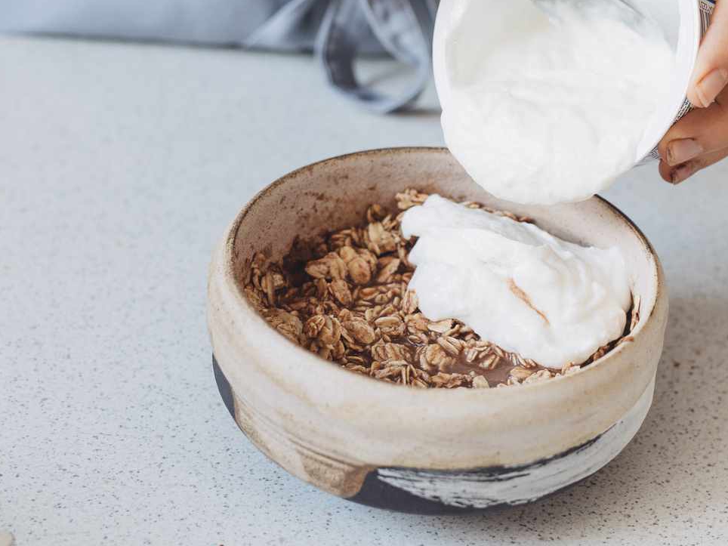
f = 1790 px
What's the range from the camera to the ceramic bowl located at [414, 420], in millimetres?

The depth is 524 millimetres.

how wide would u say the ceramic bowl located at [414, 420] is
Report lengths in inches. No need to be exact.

About 5 inches, judging by the image.

